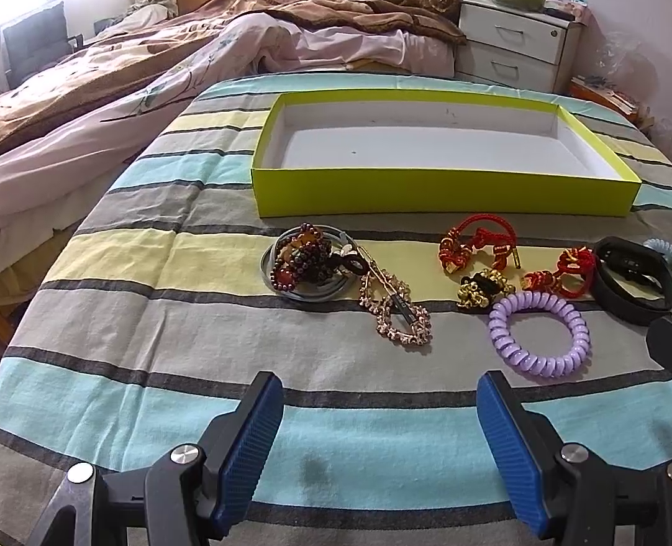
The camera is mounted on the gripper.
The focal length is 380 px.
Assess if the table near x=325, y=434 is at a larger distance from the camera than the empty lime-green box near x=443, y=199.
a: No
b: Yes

a: No

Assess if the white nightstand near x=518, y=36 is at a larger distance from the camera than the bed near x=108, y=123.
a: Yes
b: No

a: Yes

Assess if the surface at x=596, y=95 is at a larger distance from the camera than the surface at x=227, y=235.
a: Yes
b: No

a: Yes

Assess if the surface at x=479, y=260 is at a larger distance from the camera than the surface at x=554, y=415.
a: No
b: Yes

b: Yes

